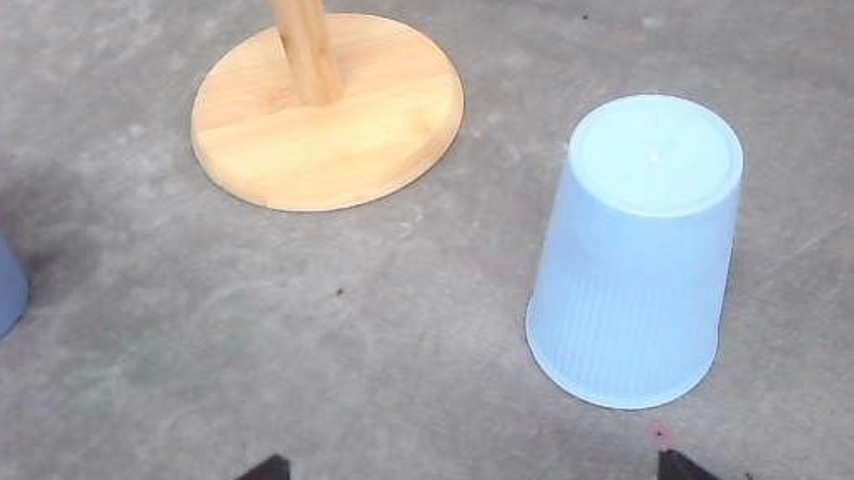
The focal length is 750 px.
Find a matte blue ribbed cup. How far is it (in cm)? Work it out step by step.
Position in the image: (622, 318)
Edge pixels: (610, 405), (656, 95)
Apparent span = √((656 − 610)² + (405 − 95)²) = 313 px
True span ≈ 12.4 cm
Depth = focal length × true span ÷ apparent span = 750 × 12.4 ÷ 313 = 29.7 cm
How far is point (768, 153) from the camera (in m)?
0.391
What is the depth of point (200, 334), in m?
0.345
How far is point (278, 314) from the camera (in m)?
0.349
